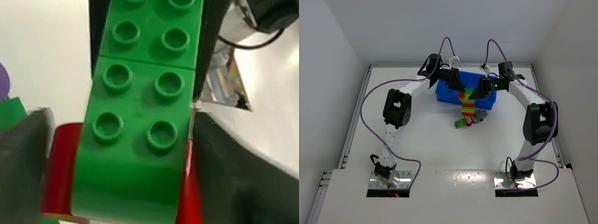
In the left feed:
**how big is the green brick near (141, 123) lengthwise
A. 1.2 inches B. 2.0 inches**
B

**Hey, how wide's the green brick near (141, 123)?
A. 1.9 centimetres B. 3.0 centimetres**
B

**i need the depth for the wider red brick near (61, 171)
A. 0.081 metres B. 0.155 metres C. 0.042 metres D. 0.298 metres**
B

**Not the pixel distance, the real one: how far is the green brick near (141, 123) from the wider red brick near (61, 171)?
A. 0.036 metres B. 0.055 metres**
A

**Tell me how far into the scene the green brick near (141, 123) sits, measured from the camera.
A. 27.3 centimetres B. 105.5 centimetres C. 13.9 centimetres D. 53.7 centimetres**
C

